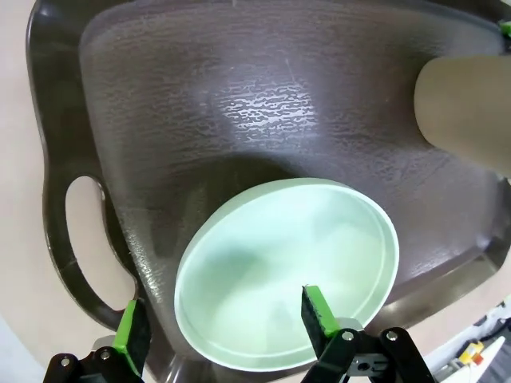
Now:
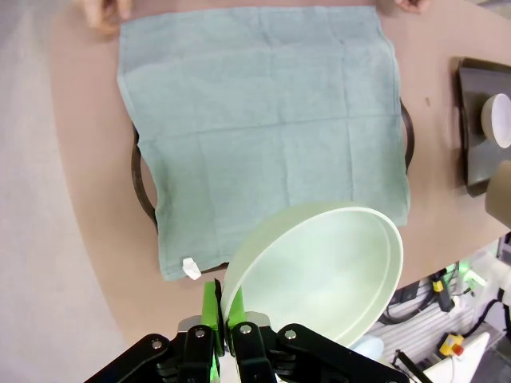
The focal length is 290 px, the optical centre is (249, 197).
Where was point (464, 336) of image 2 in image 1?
[482, 341]
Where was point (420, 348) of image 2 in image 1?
[442, 358]
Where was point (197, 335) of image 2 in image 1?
on the gripper
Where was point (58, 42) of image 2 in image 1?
out of view
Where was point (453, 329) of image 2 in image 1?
[474, 336]
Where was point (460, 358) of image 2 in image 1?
[477, 365]
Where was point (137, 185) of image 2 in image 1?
[68, 276]
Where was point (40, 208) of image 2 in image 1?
out of view
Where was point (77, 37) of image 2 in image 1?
out of view
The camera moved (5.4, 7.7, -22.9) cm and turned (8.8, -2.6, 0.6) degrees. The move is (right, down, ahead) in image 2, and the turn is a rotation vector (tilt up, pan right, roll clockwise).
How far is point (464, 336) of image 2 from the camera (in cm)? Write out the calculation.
In image 1: (482, 341)
Lens distortion: too large to triangulate
Depth by eye: about 82.9 cm
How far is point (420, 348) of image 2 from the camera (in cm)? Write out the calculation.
In image 1: (442, 358)
Lens distortion: too large to triangulate
Depth by eye: about 79.0 cm
